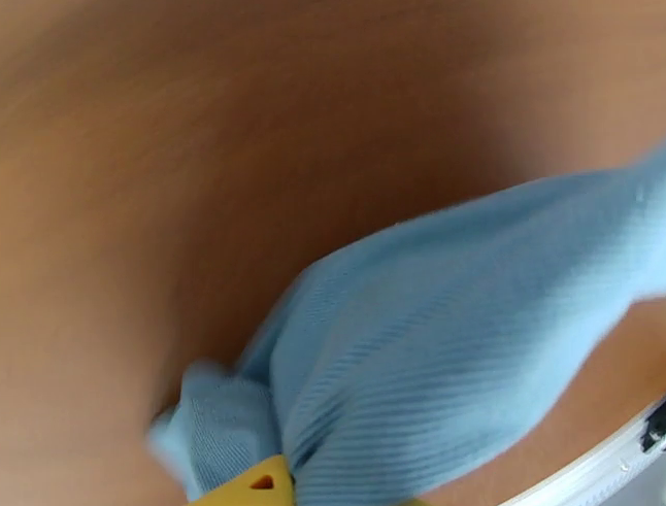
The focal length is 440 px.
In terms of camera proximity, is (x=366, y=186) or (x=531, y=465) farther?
(x=531, y=465)

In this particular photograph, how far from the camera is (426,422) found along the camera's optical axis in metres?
0.067

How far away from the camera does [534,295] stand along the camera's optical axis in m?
0.072

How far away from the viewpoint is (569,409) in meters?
0.293

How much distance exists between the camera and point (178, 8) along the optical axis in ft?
0.543

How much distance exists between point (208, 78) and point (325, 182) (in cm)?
7.3

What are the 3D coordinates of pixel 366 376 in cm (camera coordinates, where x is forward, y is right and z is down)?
(7.6, 0.6, 2.2)

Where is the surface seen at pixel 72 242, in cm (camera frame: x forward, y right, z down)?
(18.9, -13.0, -0.5)

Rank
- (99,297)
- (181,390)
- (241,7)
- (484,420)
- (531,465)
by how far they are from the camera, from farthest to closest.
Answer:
(531,465), (181,390), (99,297), (241,7), (484,420)

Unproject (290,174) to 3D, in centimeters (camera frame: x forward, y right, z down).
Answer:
(19.9, -2.0, -3.6)

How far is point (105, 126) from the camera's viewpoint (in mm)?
176

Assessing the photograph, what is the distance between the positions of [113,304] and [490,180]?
20.8 cm

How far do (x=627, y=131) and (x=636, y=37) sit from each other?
7.1 centimetres

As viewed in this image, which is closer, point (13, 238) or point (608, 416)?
point (13, 238)

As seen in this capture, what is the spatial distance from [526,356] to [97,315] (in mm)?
208

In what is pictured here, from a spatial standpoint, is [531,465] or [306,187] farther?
[531,465]

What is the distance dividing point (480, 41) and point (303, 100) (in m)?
0.099

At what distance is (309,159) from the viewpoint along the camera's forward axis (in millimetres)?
199

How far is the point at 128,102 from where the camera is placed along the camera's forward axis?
0.175 m

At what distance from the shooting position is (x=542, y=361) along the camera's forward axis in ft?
0.231

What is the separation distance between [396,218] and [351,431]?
155mm

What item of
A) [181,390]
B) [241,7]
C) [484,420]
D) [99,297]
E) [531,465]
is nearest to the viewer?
[484,420]

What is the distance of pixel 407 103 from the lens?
0.198m
